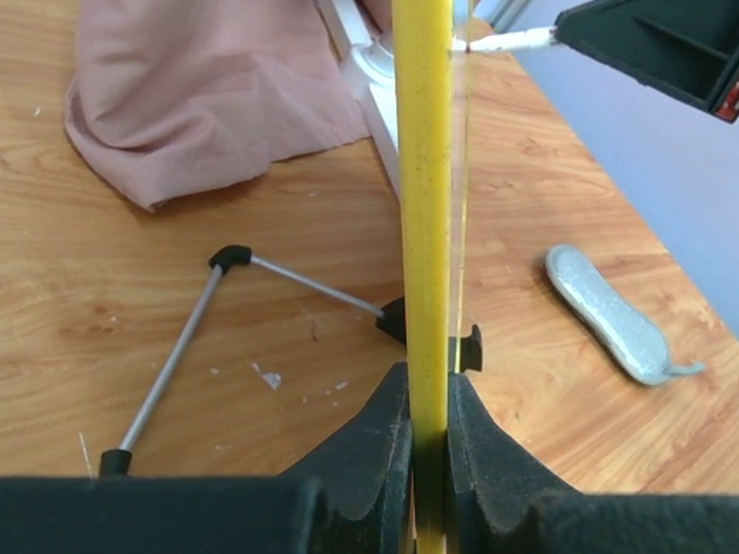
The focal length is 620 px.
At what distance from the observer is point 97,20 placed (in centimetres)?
34.4

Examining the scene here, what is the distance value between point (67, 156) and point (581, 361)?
0.383 metres

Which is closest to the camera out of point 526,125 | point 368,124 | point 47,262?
point 47,262

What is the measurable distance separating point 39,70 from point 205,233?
133mm

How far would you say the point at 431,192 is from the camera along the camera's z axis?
0.076 m

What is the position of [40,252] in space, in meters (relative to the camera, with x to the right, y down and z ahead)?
(-0.151, -0.011, 0.298)

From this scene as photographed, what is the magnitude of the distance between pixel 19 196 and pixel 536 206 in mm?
459

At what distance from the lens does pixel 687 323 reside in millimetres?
646

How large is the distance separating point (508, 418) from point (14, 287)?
283 mm

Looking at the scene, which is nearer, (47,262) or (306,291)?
(47,262)

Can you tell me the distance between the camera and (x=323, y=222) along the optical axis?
0.420 m

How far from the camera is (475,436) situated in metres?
0.095

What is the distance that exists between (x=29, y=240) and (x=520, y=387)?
0.304m

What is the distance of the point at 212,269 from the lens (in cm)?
34.4

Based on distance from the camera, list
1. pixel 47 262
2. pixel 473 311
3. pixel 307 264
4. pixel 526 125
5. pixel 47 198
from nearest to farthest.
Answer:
pixel 47 262 → pixel 47 198 → pixel 307 264 → pixel 473 311 → pixel 526 125

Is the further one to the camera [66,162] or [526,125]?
[526,125]

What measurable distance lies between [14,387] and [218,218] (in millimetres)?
149

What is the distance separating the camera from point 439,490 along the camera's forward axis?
10.6 cm

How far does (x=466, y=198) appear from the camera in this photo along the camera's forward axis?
0.539m

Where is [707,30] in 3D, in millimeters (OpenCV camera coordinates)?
(156, -114, 272)

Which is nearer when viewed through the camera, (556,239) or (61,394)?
(61,394)

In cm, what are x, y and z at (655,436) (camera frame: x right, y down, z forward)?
(23.3, 13.0, 47.1)

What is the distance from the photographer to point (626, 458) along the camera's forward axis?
1.423ft
